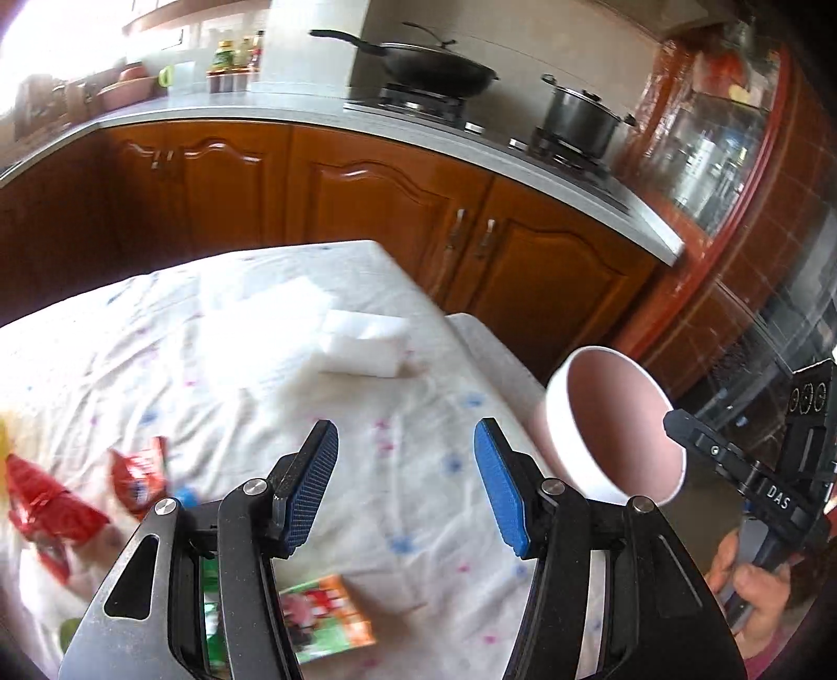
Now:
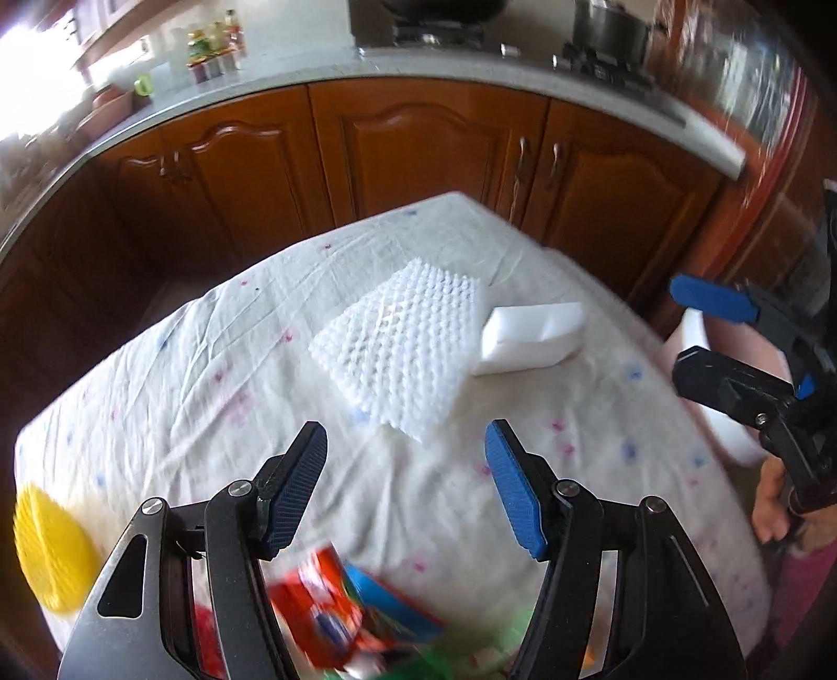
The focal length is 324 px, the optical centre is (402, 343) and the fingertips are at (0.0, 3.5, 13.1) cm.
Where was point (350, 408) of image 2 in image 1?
[223, 371]
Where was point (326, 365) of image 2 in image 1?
[217, 339]
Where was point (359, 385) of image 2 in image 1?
[233, 357]
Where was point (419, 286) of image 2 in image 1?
[295, 295]
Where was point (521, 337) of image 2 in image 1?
[345, 333]
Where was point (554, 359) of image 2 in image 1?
[383, 365]
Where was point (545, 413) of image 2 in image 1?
[373, 412]
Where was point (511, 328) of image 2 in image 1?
[340, 325]
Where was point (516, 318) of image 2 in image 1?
[346, 319]
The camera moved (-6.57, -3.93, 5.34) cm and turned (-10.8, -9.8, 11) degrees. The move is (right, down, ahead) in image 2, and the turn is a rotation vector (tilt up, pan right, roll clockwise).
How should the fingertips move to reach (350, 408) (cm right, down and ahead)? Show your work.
Same point in image 1: (223, 371)
Lens distortion: too large to triangulate
Depth ~ 19.5 cm
Right of the camera = (x - centre x) * depth / focal length = (350 - 402) * 19.5 / 324 = -3.1 cm
Down from the camera = (y - centre y) * depth / focal length = (408 - 343) * 19.5 / 324 = 3.9 cm
From the fingertips = (right, down, depth) - fingertips = (-3.1, 3.9, 19.5) - (0.0, 3.5, 13.1) = (-3.1, 0.4, 6.4) cm
Between the fingers? no
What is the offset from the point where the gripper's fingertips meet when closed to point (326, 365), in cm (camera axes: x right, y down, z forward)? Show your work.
Same point in image 1: (217, 339)
Lens distortion: large, but it has little effect on this depth
Without the rotation = (217, 339) rotated by (10.8, 9.8, -11) degrees = (280, 308)
Shift in y = 308 - 365 = -57 px
Pixels from centre = 308 - 343 = -35 px
Depth = (focal length * move down - pixels from centre * move ahead) / shift = (324 * (-3.93) - (-35) * 5.34) / (-57) = (-1273.32 - (-186.9)) / (-57) = -1086.42 / (-57) = 19.1 cm
Right of the camera ~ -4.6 cm
Down from the camera ~ 1.3 cm
From the fingertips = (right, down, depth) - fingertips = (-4.6, 1.3, 19.1) - (0.0, 3.5, 13.1) = (-4.6, -2.2, 6.0) cm
Between the fingers? no
